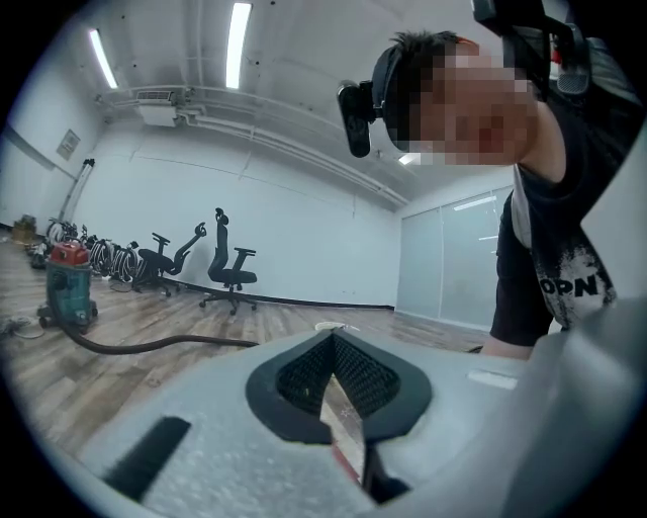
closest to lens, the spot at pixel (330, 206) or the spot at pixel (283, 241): spot at pixel (283, 241)
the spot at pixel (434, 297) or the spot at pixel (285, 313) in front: spot at pixel (285, 313)
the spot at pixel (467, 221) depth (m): 2.2
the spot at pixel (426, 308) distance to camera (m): 2.7
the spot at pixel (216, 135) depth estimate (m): 2.2
